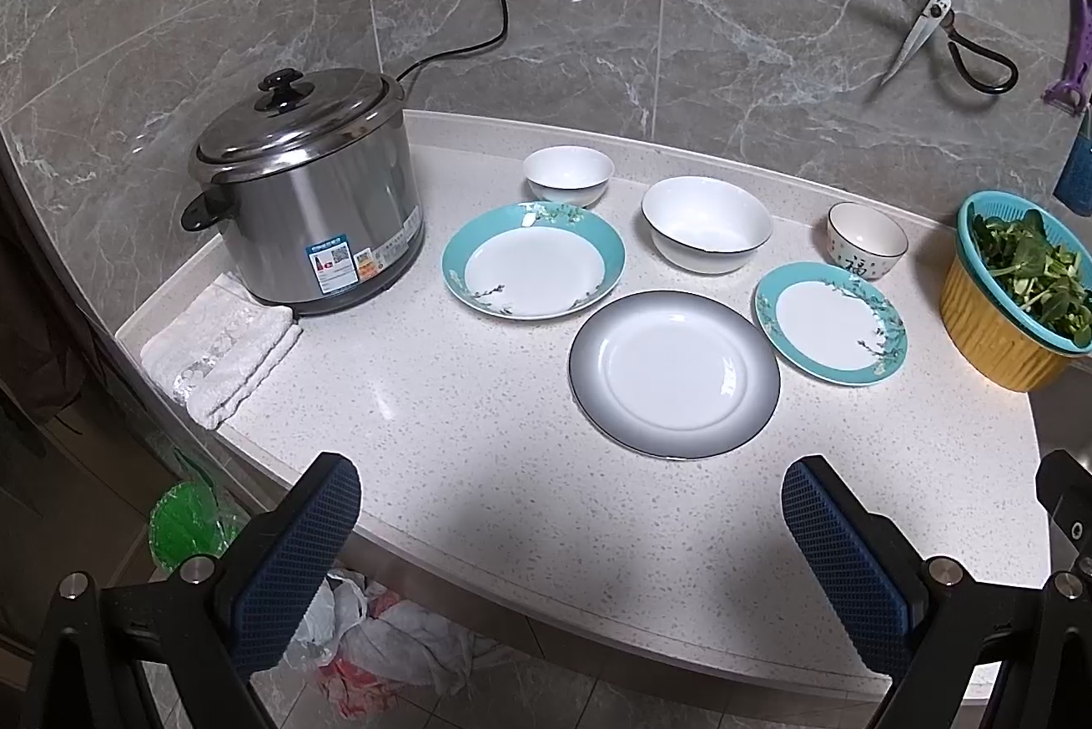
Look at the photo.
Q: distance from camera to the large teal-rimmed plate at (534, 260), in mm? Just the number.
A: 601
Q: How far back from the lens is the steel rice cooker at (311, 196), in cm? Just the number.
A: 43.8
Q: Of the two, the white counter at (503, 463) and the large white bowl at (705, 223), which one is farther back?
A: large white bowl
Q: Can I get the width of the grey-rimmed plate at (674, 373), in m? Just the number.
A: 0.204
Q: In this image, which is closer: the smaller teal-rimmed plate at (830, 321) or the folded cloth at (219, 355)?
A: folded cloth
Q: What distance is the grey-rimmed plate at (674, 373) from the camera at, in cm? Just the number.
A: 48.1
